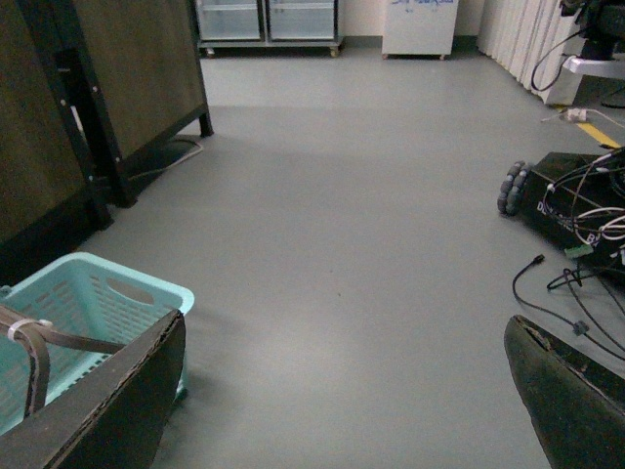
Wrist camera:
[request] The spot at pixel (x=556, y=353) is how far from the camera? Roughly is fine.
[reply] Maybe 3 in.
[request] i need the depth for the spot at pixel (x=248, y=384)
Roughly is fine.
[reply] Roughly 27 in.
[request] Could you work out the distance between the spot at pixel (x=98, y=453) and the spot at pixel (x=91, y=321)? Roughly is fine.
[reply] About 29 in, straight-line.
[request] In three-dimensional space, how far apart are the spot at pixel (x=160, y=325) and the spot at pixel (x=577, y=226)? Roughly is fine.
[reply] It's about 40 in.
[request] What is the Euclidean distance between the spot at pixel (x=248, y=384) and the spot at pixel (x=556, y=353)? Roughly is fine.
[reply] 27 in or so.
[request] In this image, which is closer: the spot at pixel (x=577, y=226) or the spot at pixel (x=160, y=325)?
[reply] The spot at pixel (x=160, y=325) is nearer.
[request] the depth at the spot at pixel (x=91, y=321)? Roughly is fine.
[reply] Looks like 28 in.
